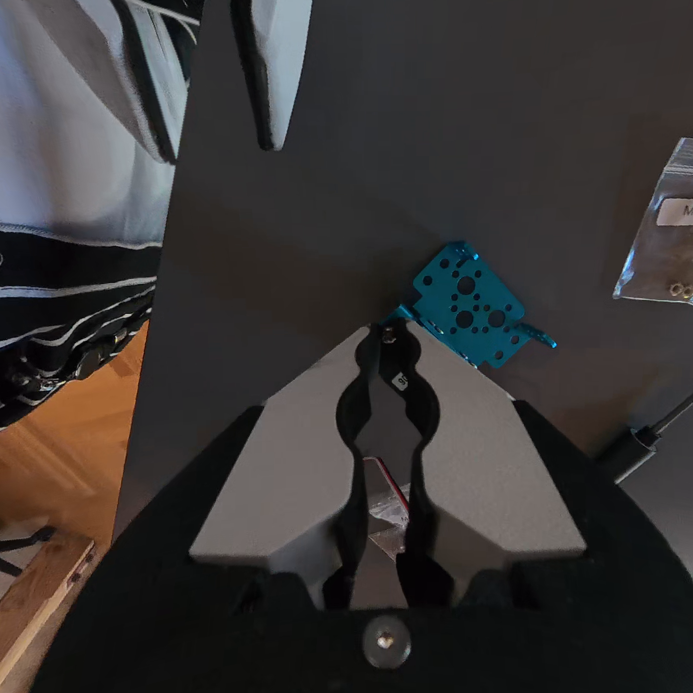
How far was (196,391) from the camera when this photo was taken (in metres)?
0.23

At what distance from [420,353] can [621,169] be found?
113 mm

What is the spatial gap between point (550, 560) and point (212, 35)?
0.18m

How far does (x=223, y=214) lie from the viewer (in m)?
0.18

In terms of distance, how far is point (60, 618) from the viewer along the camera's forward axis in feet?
9.54

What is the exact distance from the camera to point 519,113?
0.466ft

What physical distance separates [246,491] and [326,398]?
0.099 feet

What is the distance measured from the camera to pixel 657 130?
136 mm

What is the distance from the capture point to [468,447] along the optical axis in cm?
8.0

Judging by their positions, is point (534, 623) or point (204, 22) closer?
point (534, 623)

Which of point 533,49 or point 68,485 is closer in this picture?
point 533,49

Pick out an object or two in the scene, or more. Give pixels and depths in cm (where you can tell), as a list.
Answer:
- small screw (387, 336)
- bracket (469, 304): 17.4 cm

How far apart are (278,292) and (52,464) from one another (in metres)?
2.28

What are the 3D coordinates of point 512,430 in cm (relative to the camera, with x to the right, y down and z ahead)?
(3.7, 1.9, 8.3)

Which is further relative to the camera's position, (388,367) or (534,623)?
(388,367)

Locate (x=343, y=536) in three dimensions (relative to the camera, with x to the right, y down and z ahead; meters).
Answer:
(0.000, 0.034, 0.071)

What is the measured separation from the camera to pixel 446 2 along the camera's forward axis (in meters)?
0.13

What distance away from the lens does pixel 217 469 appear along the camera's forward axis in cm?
8.2
